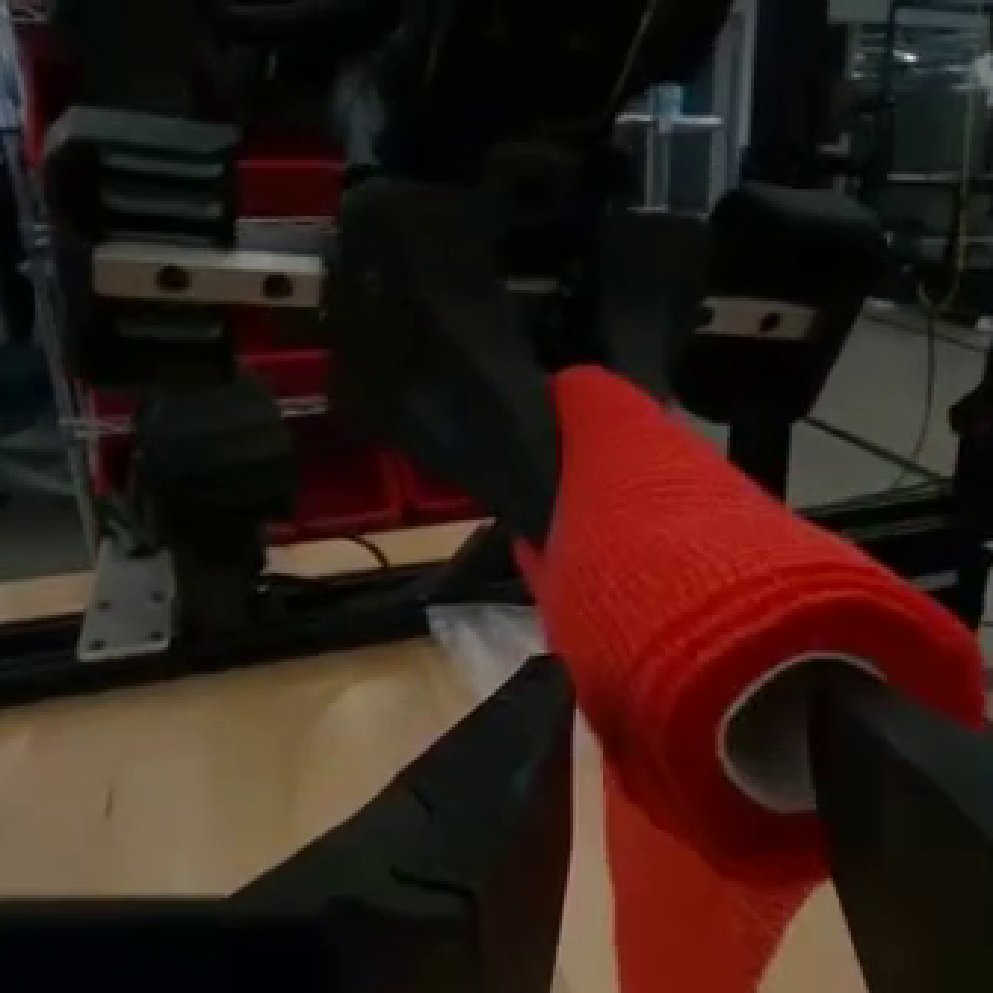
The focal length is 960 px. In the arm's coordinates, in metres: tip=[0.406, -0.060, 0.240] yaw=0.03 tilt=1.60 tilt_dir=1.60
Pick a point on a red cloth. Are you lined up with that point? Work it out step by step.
Red cloth: at (698, 589)
Spot straight below the gripper: (697, 706)
Offset right in the image: about 0.000 m
Offset up in the image: about -0.001 m
Image right, in the arm's axes = (cos(yaw), sin(yaw)) = (cos(0.03), sin(0.03)) = (1.000, 0.030)
Image up, in the arm's axes = (-sin(yaw), cos(yaw)) = (-0.030, 1.000)
Move = offset right * image right + offset up * image up = 0.000 * (1.000, 0.030) + (-0.001) * (-0.030, 1.000) = (0.000, -0.001) m
Target = tip + move = (0.406, -0.060) + (0.000, -0.001) = (0.406, -0.061) m
Distance to move = sqrt(0.000^2 + (-0.001)^2) = 0.001 m
Lined up (within 0.02 m)? 0.001 < 0.02, so yes
